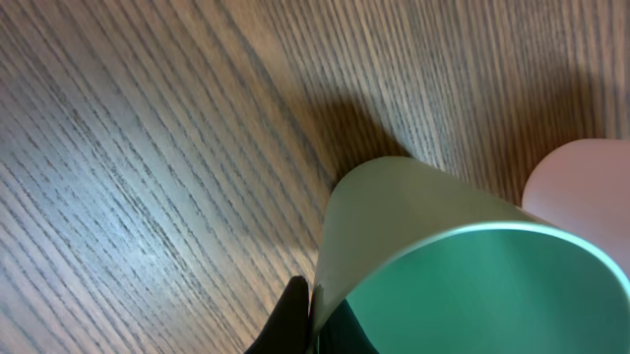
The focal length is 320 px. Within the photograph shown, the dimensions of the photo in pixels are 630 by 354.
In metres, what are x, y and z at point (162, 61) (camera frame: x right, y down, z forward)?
(-0.059, -0.045, 0.123)

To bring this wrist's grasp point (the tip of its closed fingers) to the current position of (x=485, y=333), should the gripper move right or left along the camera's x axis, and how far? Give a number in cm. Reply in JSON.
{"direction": "right", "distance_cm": 5.9}

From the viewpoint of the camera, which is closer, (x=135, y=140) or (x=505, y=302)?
(x=505, y=302)

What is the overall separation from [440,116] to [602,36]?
0.083 m

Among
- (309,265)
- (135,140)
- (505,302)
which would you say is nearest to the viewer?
(505,302)

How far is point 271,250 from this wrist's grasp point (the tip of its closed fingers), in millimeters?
62

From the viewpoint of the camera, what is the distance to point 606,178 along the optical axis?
0.400ft

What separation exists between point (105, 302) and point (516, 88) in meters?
0.217

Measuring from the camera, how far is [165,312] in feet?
0.512

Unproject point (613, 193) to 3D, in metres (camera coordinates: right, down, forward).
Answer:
(0.109, 0.006, 0.116)

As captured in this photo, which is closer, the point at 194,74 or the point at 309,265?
the point at 194,74

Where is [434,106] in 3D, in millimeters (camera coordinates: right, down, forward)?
(53, -32, 144)

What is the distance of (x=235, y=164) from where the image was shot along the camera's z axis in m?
0.139

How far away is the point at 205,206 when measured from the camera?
14.3 centimetres

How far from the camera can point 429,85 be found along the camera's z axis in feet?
0.460

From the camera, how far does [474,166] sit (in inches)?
6.14

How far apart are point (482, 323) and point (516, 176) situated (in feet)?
0.277

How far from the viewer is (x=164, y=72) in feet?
0.406

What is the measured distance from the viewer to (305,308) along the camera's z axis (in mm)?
74

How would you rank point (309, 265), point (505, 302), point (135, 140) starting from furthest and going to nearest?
point (309, 265)
point (135, 140)
point (505, 302)

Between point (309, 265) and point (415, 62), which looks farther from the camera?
point (309, 265)

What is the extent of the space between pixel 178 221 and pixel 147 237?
16mm

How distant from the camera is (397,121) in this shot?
0.470 feet

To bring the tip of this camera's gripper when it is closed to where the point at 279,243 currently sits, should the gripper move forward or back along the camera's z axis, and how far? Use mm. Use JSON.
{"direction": "forward", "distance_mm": 58}

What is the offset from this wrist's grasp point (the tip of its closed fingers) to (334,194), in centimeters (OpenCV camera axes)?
(0.9, -2.7, 4.6)

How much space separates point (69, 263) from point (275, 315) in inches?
4.89

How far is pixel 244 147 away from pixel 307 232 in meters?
0.050
